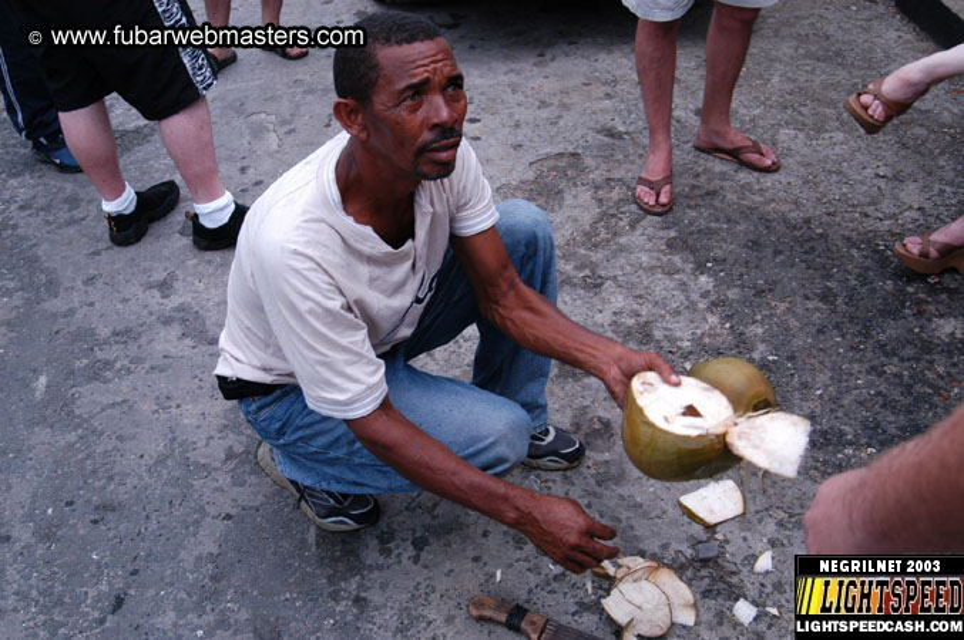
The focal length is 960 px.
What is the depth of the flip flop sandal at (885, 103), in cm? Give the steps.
Edge pixels: (867, 134), (914, 100)
Real size ~ 15.6 cm
Size in the image = sqrt((914 - 867)**2 + (134 - 100)**2) = 58 px
Depth = focal length * real size / size in the image = 960 * 15.6 / 58 = 258.2 cm
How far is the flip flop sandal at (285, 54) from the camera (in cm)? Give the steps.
Edge pixels: (261, 48), (308, 52)
Real size ~ 18.6 cm
Size in the image = sqrt((308 - 261)**2 + (52 - 48)**2) = 47 px
Depth = focal length * real size / size in the image = 960 * 18.6 / 47 = 379.9 cm
